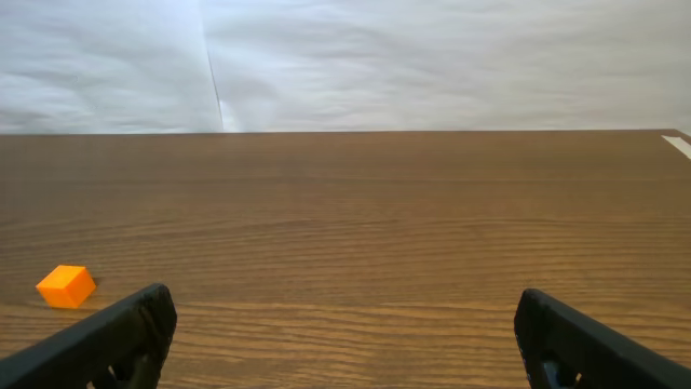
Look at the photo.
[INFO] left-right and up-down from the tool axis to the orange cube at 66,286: 0.24 meters to the left and 0.14 meters down.
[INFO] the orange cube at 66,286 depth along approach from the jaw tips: 0.15 meters.
